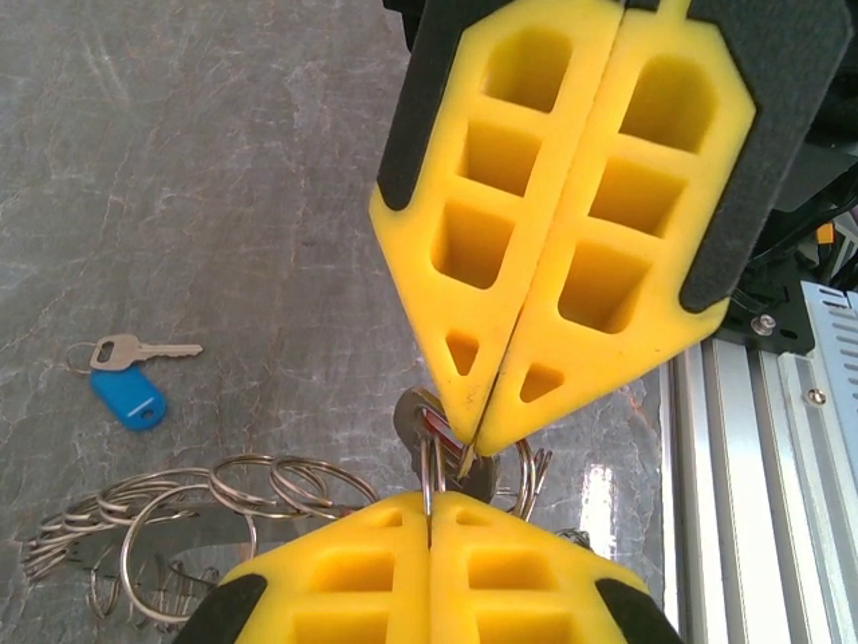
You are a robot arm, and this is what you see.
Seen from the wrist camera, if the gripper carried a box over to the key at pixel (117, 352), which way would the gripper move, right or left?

left

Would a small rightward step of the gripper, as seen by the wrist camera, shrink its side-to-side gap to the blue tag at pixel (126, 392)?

no

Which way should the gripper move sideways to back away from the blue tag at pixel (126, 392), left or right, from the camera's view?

right

